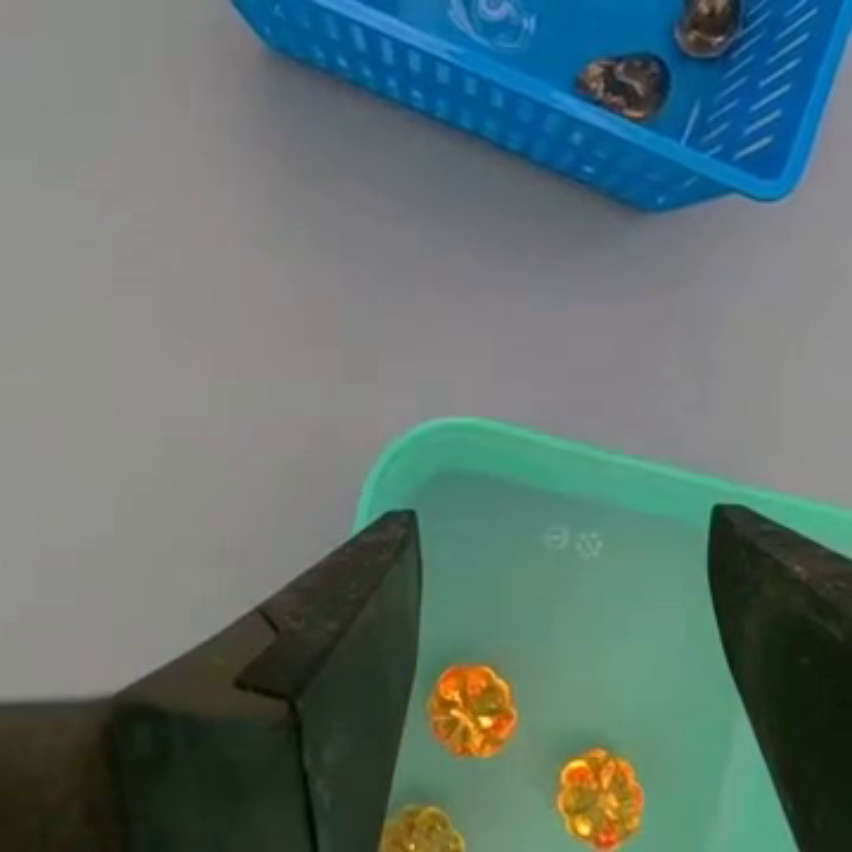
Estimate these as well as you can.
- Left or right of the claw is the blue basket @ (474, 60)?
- For the blue basket @ (474, 60), it's left.
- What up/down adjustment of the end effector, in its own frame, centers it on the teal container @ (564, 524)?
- It's 4.4 centimeters down.
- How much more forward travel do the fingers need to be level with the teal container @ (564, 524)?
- Roughly 9.5 centimeters.
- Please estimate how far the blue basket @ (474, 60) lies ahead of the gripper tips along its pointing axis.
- Roughly 8.5 centimeters ahead of the tips.
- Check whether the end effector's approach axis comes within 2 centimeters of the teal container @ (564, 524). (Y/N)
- N
